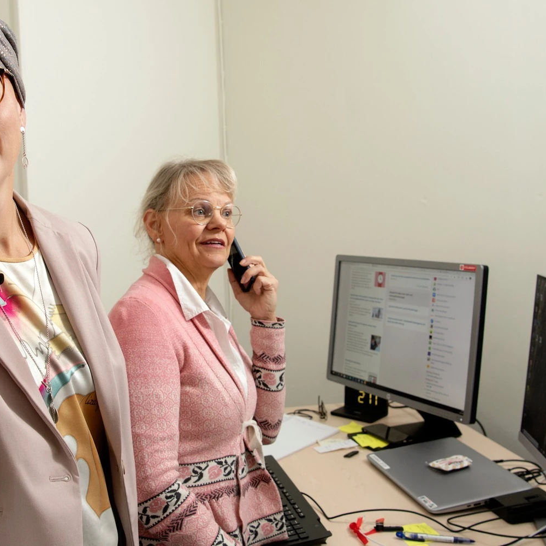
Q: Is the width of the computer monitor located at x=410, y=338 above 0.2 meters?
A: yes
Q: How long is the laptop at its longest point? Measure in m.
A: It comes to about 0.34 meters.
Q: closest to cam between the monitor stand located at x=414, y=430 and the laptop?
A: The laptop is the nearer one.
